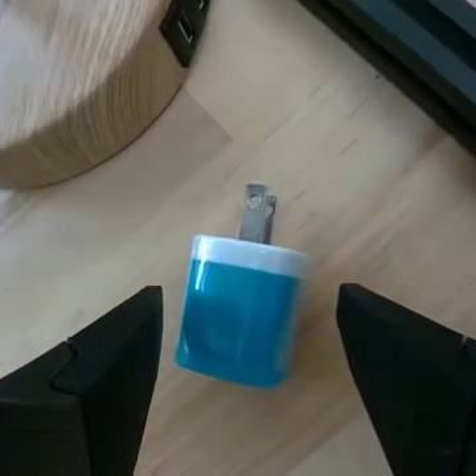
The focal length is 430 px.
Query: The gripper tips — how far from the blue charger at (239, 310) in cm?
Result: Approx. 0.6 centimetres.
